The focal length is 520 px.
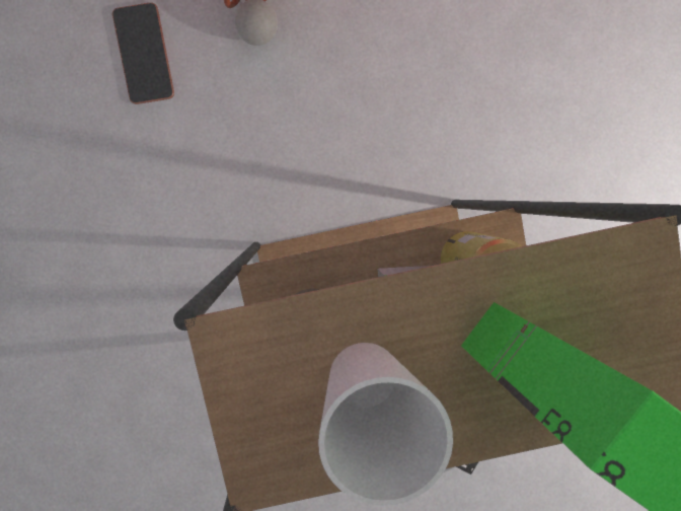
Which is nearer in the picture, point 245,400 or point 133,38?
point 245,400

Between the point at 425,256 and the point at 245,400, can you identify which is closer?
the point at 245,400

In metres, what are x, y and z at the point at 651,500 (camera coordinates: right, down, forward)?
(0.125, 0.098, 0.214)

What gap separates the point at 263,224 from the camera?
36.06 inches

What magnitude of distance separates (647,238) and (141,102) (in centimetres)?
78.0

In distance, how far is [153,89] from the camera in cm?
87.0

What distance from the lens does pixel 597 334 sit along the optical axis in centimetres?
39.1

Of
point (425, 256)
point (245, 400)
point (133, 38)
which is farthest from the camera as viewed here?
point (133, 38)

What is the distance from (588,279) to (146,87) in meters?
0.761

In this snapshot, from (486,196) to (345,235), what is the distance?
26.2cm

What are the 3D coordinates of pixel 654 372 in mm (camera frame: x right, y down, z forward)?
(233, 87, 397)

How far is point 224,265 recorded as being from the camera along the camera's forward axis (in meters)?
0.919

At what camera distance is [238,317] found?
1.218ft

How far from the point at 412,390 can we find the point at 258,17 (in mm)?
681

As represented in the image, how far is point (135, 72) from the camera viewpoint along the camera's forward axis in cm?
86.4

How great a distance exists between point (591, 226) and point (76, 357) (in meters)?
0.954

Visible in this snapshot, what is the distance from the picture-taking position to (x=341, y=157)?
91.2 cm

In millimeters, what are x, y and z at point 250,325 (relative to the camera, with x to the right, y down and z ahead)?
(-65, 50, 373)

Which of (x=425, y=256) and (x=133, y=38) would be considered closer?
(x=425, y=256)

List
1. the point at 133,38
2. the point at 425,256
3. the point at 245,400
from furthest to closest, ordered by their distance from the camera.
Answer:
the point at 133,38 → the point at 425,256 → the point at 245,400

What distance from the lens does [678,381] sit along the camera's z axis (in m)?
0.399

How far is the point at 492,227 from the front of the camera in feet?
2.156

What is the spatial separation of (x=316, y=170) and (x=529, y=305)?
586 mm
